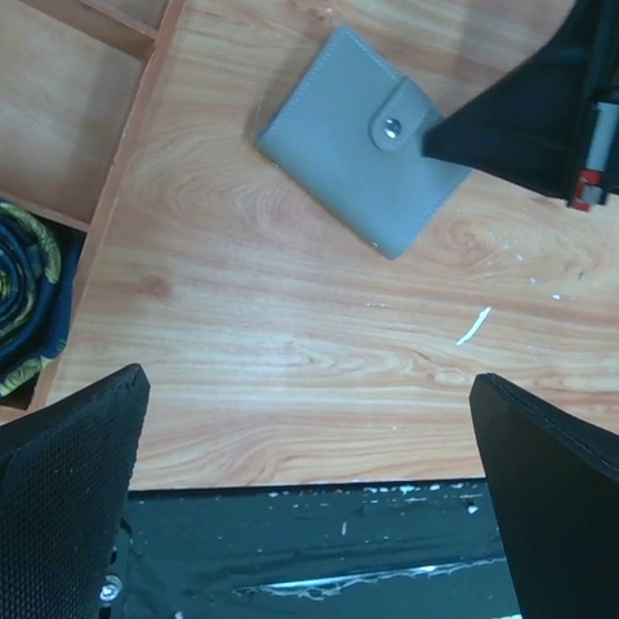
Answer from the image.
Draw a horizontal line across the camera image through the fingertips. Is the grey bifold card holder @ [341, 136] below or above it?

above

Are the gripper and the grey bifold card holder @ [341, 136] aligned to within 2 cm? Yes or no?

no

